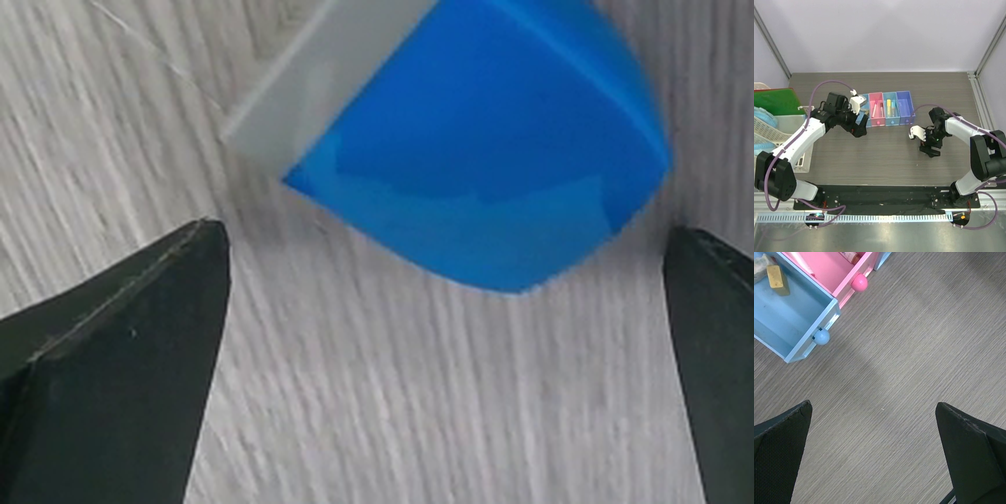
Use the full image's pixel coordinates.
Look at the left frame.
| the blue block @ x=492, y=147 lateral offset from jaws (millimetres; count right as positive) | 7 |
